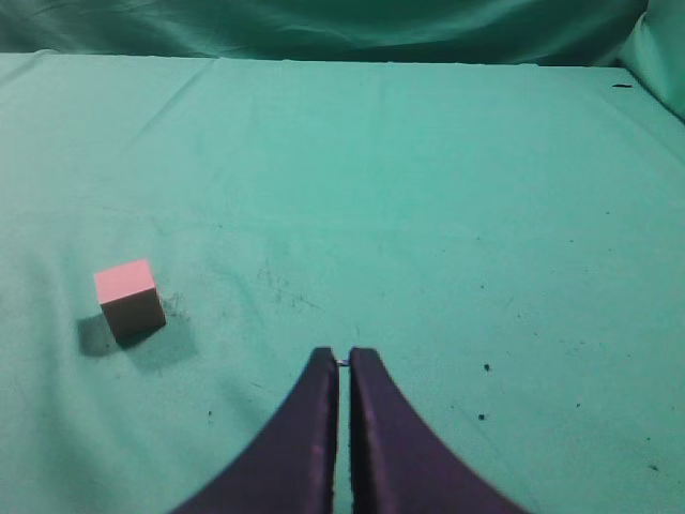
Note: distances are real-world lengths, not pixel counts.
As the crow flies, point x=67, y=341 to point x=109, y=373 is 3.8 cm.
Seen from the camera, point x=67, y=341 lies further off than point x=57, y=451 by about 5.2 cm.
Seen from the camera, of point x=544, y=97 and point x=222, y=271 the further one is point x=544, y=97.
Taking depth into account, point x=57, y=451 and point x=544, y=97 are 54.0 cm apart.
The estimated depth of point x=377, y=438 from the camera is 8.1 cm.
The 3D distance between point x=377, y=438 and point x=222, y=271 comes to 27.9 cm.
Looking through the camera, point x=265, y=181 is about 44.1 cm away.
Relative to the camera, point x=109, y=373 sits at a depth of 28.1 cm.
